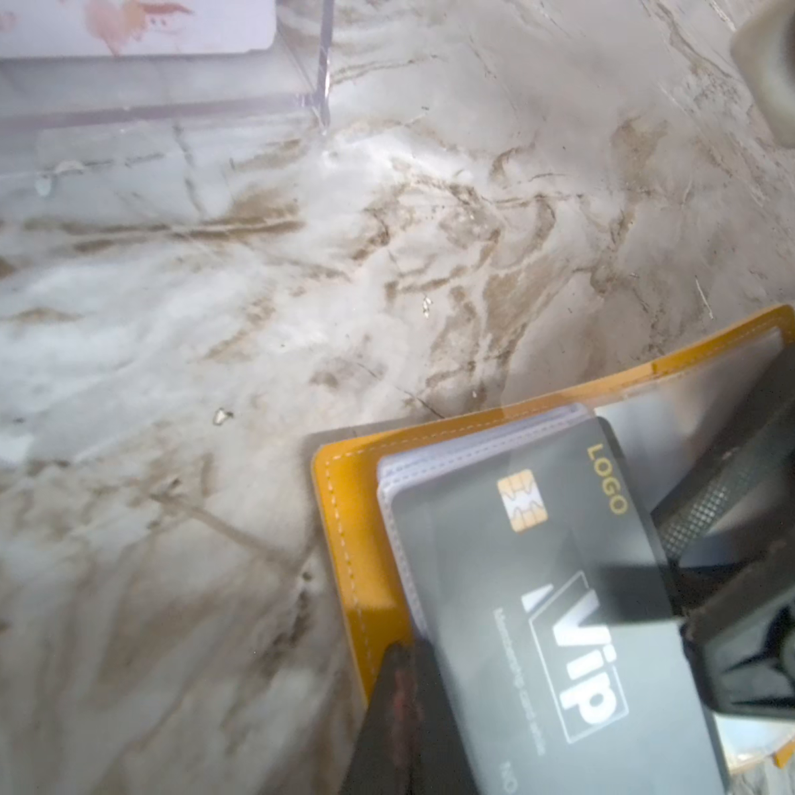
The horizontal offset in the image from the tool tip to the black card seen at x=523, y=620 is 2.5 centimeters to the right.
